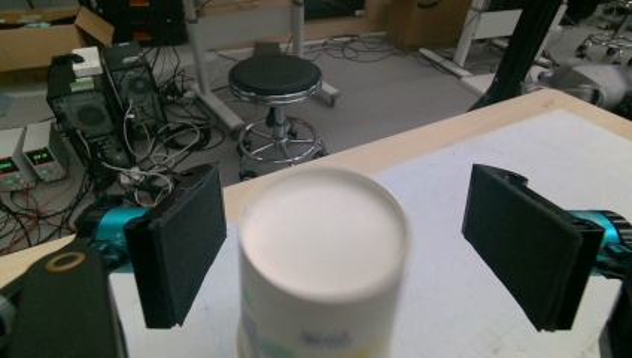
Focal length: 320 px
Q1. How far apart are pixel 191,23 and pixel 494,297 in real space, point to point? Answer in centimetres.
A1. 158 cm

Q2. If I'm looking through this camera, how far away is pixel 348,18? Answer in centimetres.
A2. 257 cm

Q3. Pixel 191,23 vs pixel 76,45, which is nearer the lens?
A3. pixel 191,23

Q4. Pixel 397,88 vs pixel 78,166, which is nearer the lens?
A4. pixel 78,166

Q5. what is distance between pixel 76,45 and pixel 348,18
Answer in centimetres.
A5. 185 cm

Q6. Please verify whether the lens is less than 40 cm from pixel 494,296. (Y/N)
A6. Y

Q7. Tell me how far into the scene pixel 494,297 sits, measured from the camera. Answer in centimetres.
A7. 28 cm

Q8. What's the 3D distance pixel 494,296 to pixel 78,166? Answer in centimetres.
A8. 162 cm

